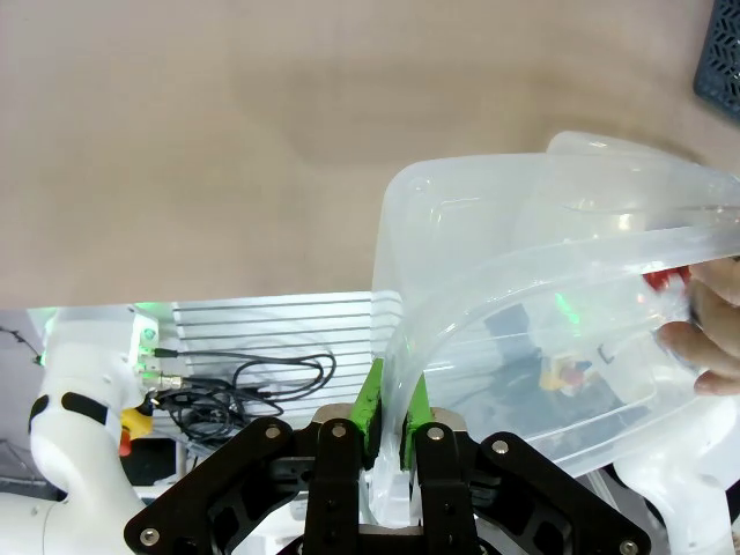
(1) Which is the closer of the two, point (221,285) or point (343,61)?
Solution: Point (343,61), I think.
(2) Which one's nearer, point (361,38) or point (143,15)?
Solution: The closer one is point (143,15).
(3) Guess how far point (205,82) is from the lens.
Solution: It's about 257mm away.
